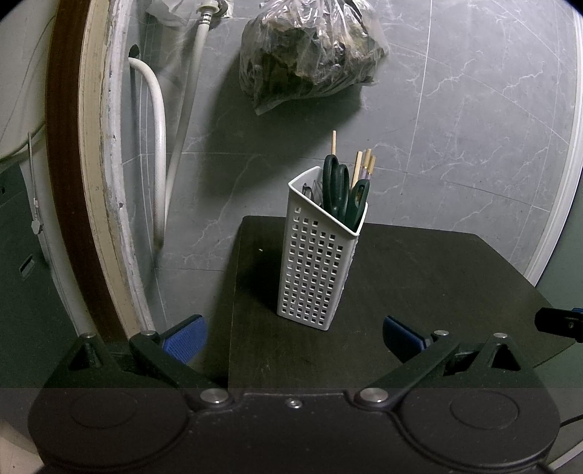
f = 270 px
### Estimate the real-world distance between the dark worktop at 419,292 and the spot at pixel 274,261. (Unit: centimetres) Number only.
25.8

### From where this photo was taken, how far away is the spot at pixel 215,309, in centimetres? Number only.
75.8

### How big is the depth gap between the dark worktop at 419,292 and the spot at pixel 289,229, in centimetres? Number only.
15.2

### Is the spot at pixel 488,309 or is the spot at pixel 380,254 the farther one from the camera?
spot at pixel 380,254

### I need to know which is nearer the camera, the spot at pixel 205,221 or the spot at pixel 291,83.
spot at pixel 291,83

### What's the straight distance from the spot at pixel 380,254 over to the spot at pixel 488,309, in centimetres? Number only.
25.1

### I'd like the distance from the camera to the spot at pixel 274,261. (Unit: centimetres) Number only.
46.9

